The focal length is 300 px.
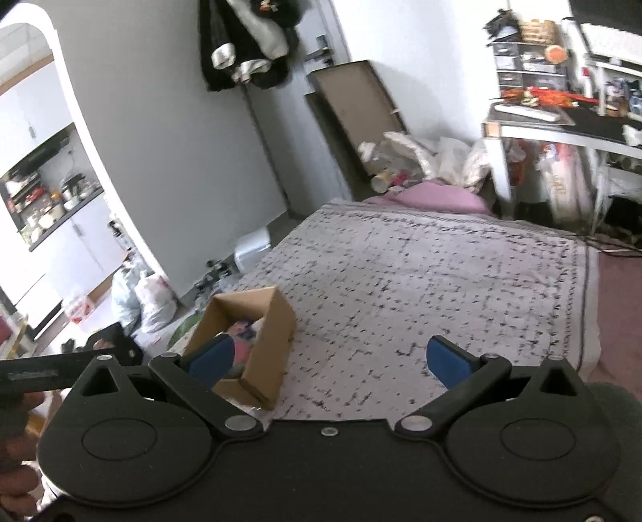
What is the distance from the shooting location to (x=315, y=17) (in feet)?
3.155

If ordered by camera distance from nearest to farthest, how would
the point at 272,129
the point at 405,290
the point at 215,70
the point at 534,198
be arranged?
the point at 405,290
the point at 534,198
the point at 215,70
the point at 272,129

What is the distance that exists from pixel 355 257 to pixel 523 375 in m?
0.601

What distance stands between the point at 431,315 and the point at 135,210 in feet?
4.590

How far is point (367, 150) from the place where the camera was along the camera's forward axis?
0.906m

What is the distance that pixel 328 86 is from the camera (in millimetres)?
863

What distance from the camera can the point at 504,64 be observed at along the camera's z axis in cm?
60.2

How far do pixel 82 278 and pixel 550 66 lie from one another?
10.297 ft

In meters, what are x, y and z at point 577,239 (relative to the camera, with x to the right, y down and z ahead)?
(0.520, -0.056, 0.468)

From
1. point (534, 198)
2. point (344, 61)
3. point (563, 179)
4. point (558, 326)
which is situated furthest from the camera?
point (344, 61)

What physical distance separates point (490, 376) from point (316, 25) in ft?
4.648

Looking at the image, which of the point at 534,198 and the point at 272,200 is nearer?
the point at 534,198

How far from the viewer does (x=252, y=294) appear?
1.781 feet

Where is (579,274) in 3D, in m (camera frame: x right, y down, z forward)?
(0.461, 0.015, 0.412)

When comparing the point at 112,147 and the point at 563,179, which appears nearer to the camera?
the point at 563,179

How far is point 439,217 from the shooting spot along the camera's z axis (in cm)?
67.7

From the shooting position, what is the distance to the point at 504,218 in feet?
2.684

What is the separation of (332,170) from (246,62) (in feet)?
2.356

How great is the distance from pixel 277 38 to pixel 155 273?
1347 mm

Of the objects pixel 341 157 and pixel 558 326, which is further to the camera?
pixel 341 157

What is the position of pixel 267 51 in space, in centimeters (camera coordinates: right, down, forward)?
(-27.7, -94.9, 106.7)

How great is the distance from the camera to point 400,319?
1.612 feet

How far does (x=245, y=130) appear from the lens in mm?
1599
